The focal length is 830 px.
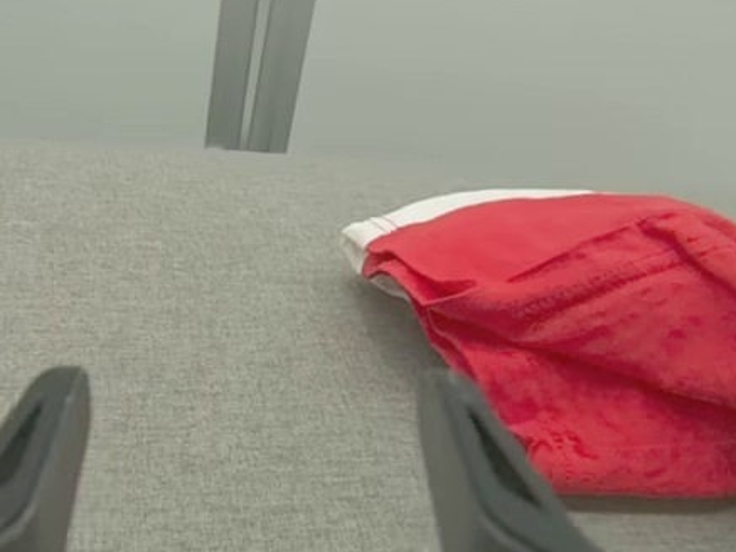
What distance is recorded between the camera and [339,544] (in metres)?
0.219

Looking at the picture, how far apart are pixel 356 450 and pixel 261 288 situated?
0.292ft

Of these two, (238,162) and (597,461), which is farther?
(238,162)

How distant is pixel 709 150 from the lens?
3.012 feet

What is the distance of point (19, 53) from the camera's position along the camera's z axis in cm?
67.3

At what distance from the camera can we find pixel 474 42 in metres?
0.780

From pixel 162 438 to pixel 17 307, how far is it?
0.265ft

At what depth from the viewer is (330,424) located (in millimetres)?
257

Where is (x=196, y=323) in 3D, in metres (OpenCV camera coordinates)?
(-0.061, 0.017, 0.286)

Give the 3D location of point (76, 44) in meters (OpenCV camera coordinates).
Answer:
(-0.246, -0.198, 0.685)

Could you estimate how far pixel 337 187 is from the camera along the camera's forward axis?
427mm

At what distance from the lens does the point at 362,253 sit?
307mm

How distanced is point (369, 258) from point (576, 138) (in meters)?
0.620

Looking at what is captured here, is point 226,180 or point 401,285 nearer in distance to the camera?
point 401,285

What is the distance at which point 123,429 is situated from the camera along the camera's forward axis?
235 millimetres

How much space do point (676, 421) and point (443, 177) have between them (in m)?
0.244

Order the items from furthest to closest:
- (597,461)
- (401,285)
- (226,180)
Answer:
(226,180), (401,285), (597,461)

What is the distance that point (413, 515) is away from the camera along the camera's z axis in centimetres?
23.4

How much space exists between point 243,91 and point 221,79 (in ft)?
0.075

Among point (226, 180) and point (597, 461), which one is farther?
point (226, 180)

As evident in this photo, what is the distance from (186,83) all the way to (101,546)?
591mm

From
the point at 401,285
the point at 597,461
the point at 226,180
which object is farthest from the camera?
the point at 226,180

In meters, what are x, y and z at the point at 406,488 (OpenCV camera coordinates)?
(0.011, 0.063, 0.242)
